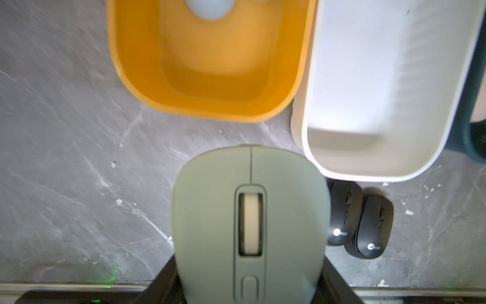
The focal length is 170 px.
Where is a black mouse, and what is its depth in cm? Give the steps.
Position in the image: (367, 245)
Endpoints: (359, 222), (390, 234)
Span in the image = sqrt((390 - 359)**2 + (234 - 222)**2) = 33 px
True span ~ 5.0 cm
Depth = focal length * true span / span in the image = 170 * 5.0 / 33 = 25.8 cm
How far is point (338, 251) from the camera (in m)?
0.277
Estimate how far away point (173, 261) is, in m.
0.063
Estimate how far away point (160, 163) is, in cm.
22.2
